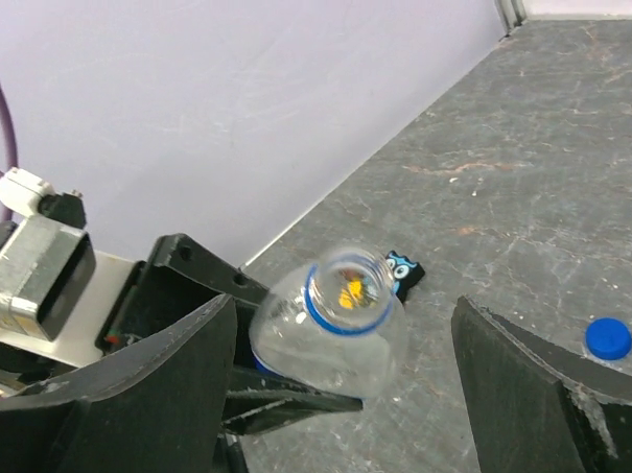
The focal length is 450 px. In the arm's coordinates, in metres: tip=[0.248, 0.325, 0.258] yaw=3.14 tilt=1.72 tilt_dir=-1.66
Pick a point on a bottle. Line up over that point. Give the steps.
Bottle: at (352, 331)
Where the gripper would land: (343, 302)
Error right in the image ≈ -0.004 m
Error up in the image ≈ -0.002 m
Image right, in the arm's axes = (cos(yaw), sin(yaw)) = (cos(3.14), sin(3.14)) = (-1.000, 0.002)
Image up, in the arm's axes = (-sin(yaw), cos(yaw)) = (-0.002, -1.000)
Move = error right × image right + error up × image up = -0.004 × (-1.000, 0.002) + (-0.002) × (-0.002, -1.000) = (0.004, 0.002) m
Target = tip + move = (0.248, 0.325) + (0.004, 0.002) = (0.252, 0.327) m
Length of the move = √(0.004² + 0.002²) = 0.004 m
Already lined up (within 0.02 m)? 0.004 < 0.02, so yes
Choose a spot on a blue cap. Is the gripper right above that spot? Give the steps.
Blue cap: at (607, 334)
Where the gripper would land: (343, 302)
Error right in the image ≈ 0.089 m
Error up in the image ≈ 0.109 m (measured parallel to the ground, though from here the point appears below the landing spot)
Image right, in the arm's axes = (cos(yaw), sin(yaw)) = (cos(3.14), sin(3.14)) = (-1.000, 0.002)
Image up, in the arm's axes = (-sin(yaw), cos(yaw)) = (-0.002, -1.000)
Move = error right × image right + error up × image up = 0.089 × (-1.000, 0.002) + 0.109 × (-0.002, -1.000) = (-0.089, -0.109) m
Target = tip + move = (0.248, 0.325) + (-0.089, -0.109) = (0.159, 0.216) m
Length of the move = √((-0.089)² + (-0.109)²) = 0.141 m
Lined up (within 0.02 m)? 0.141 ≥ 0.02, so no
